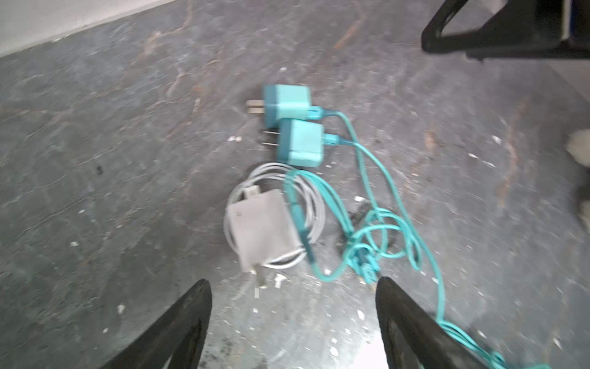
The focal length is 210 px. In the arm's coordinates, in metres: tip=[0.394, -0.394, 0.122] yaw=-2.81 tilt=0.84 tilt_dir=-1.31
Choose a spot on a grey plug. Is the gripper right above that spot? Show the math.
Grey plug: at (260, 230)
Spot straight below the gripper: (283, 277)
Offset right in the image ≈ -0.021 m
Offset up in the image ≈ 0.036 m
Image right, in the arm's axes = (cos(yaw), sin(yaw)) = (cos(-2.81), sin(-2.81)) = (-0.946, -0.326)
Image up, in the arm's axes = (-sin(yaw), cos(yaw)) = (0.326, -0.946)
Move = offset right × image right + offset up × image up = -0.021 × (-0.946, -0.326) + 0.036 × (0.326, -0.946) = (0.032, -0.027) m
New position = tip + move = (0.394, -0.394) + (0.032, -0.027) = (0.426, -0.421) m
Length of the move = √(0.032² + (-0.027)²) = 0.042 m
Lined up (within 0.02 m)? 0.042 ≥ 0.02, so no
